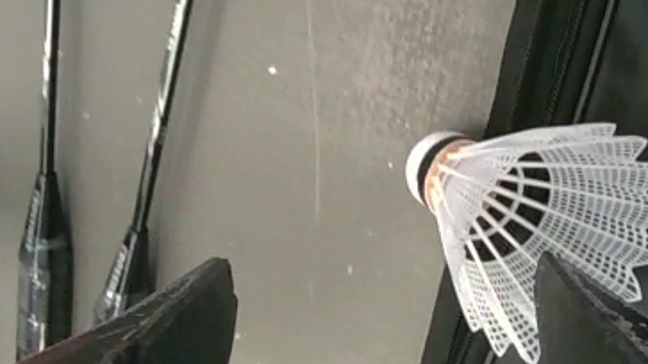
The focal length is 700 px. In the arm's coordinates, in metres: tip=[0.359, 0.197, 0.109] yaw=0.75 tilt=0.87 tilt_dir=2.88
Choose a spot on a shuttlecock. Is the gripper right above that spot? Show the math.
Shuttlecock: at (559, 190)
Going straight down, the gripper lands at: (499, 219)
Offset right in the picture: about 0.017 m
Offset up in the picture: about 0.010 m
Picture right, in the arm's axes = (cos(yaw), sin(yaw)) = (cos(0.75), sin(0.75)) = (0.732, 0.682)
Picture up, in the arm's axes = (-sin(yaw), cos(yaw)) = (-0.682, 0.732)
Move = offset right * picture right + offset up * picture up = 0.017 * (0.732, 0.682) + 0.010 * (-0.682, 0.732) = (0.006, 0.019) m
Target = tip + move = (0.359, 0.197) + (0.006, 0.019) = (0.365, 0.216) m
Distance to move = sqrt(0.006^2 + 0.019^2) = 0.01992 m
Lined up (within 0.02 m)? 0.01992 < 0.02, so yes
